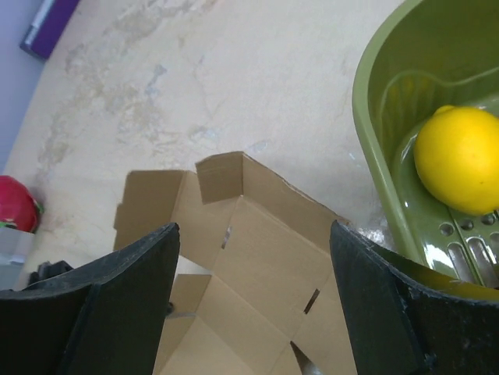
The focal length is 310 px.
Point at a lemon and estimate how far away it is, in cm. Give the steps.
Location: (456, 148)
Edge pixels: (456, 107), (456, 208)
Size in the image = 208 - 107 = 101 px
Actual size ≈ 7.6 cm
Distance = focal length · actual size / size in the image = 310 · 7.6 / 101 = 23.3 cm
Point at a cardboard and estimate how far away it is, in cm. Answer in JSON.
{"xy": [252, 230], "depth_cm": 29.9}
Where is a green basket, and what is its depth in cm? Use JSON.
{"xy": [432, 56], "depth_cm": 21.1}
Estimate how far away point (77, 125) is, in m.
0.555
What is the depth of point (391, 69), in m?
0.194
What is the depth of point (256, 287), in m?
0.307
